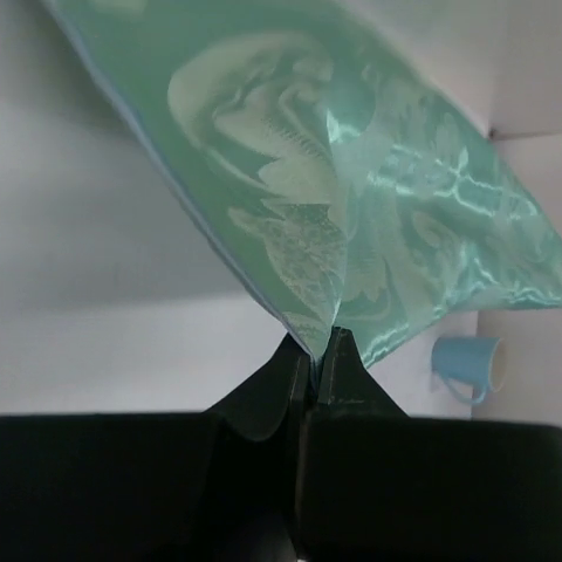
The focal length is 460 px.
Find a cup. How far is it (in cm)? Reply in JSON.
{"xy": [470, 365], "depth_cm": 71.7}
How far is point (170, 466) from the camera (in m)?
0.04
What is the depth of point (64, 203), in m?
0.30
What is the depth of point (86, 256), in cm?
31.4
